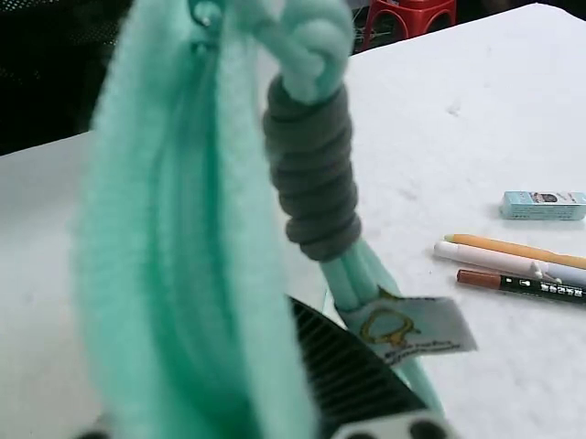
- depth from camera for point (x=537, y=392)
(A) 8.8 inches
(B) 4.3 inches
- A
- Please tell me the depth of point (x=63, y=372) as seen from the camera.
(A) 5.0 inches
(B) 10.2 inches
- B
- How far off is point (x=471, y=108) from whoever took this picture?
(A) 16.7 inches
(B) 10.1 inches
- A
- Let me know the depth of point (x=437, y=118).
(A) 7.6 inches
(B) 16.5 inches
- B
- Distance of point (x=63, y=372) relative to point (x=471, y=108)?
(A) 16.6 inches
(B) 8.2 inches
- A
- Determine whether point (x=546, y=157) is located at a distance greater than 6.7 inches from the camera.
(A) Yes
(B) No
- A
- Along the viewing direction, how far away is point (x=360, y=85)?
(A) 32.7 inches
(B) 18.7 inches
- B
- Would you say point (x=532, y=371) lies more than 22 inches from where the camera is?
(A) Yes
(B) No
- B
